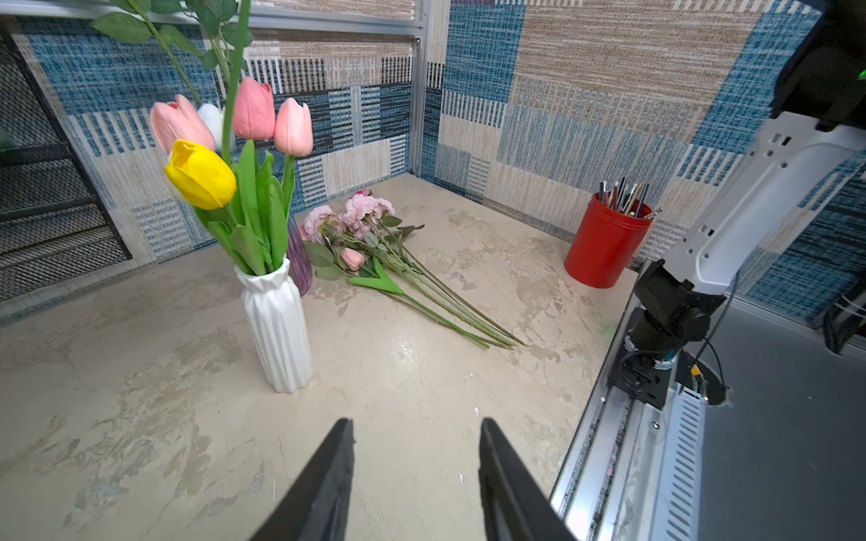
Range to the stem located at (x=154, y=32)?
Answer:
Close to 14 inches.
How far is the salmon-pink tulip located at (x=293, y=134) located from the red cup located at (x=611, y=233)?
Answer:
My estimate is 22 inches.
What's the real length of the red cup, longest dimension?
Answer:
My estimate is 6 inches.
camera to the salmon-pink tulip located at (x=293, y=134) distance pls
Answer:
That's 10 inches.
